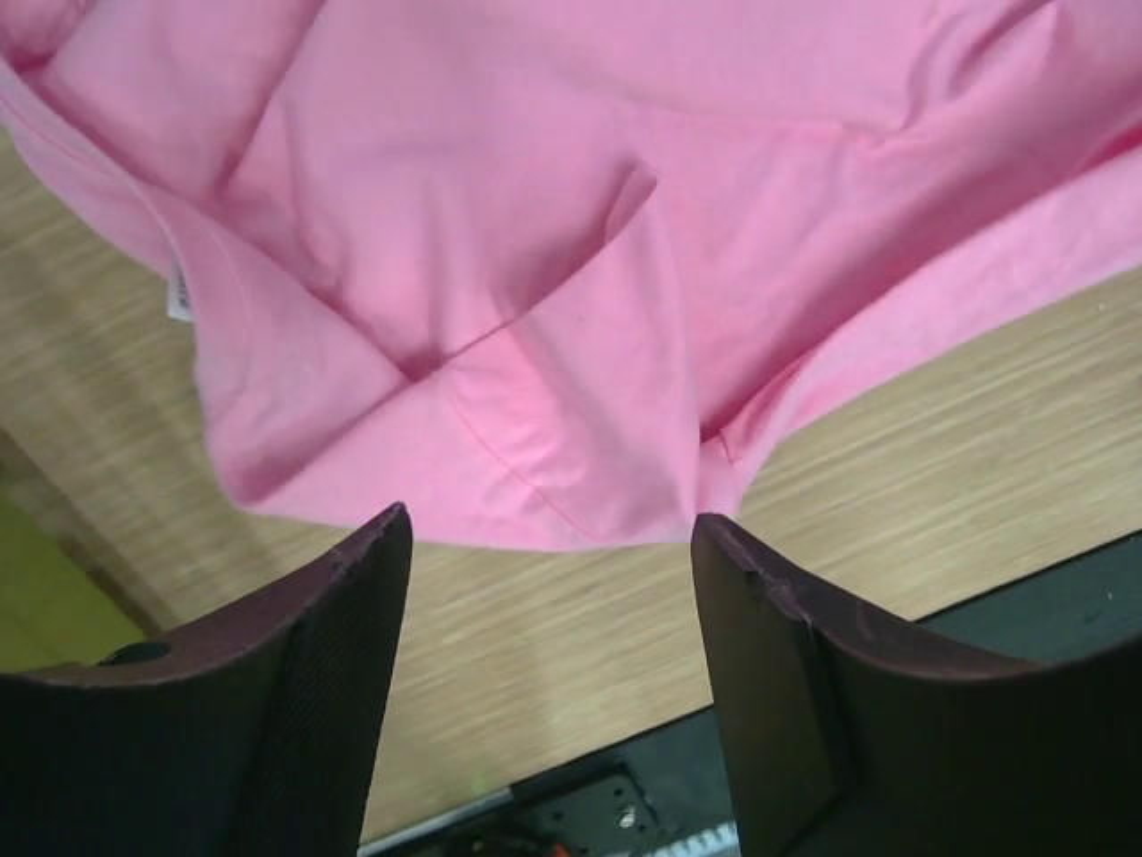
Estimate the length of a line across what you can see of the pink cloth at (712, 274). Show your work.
Actual size ≈ 33.9 cm
Opposite edges: (186, 274), (1107, 274)
Size in pixels = 1107 - 186 = 921 px
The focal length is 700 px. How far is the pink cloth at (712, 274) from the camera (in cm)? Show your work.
Distance = focal length * actual size / size in pixels = 700 * 33.9 / 921 = 25.8 cm
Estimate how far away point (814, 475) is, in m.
0.346
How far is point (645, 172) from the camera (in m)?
0.271
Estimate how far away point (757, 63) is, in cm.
25.9
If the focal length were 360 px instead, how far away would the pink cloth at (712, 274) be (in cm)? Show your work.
Distance = focal length * actual size / size in pixels = 360 * 33.9 / 921 = 13.3 cm
